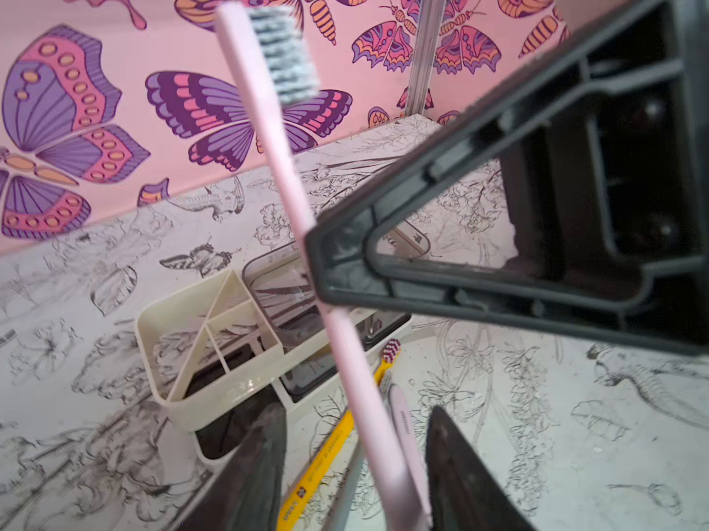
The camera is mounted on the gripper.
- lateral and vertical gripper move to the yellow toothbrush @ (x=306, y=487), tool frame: Left by 3.7 cm, down by 17.4 cm.
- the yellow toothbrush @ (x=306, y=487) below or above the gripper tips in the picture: Below.
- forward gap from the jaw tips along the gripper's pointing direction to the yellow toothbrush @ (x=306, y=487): 7.4 cm.
